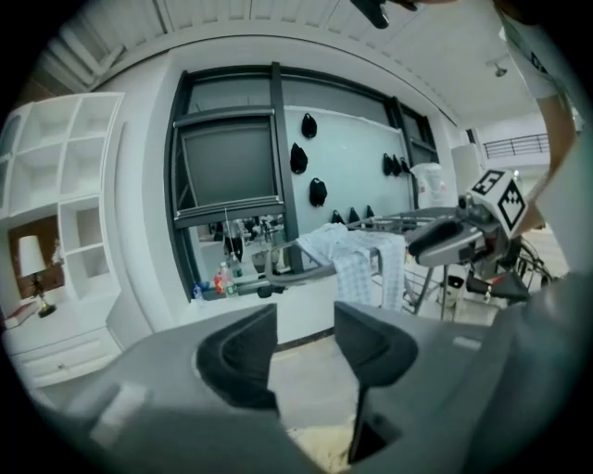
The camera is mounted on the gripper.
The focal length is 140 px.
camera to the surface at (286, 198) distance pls Around 100.9 centimetres
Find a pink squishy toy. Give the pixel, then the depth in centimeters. Can't see any pink squishy toy
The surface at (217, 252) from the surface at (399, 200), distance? Around 205.4 centimetres
